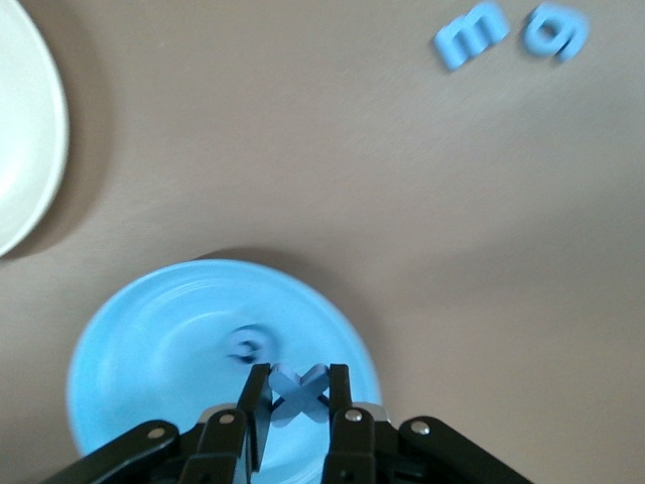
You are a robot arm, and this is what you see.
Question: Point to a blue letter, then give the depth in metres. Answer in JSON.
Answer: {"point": [298, 392], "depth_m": 0.15}

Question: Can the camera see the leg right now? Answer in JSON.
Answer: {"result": false}

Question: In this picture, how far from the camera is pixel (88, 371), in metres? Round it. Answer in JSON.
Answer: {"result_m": 0.25}

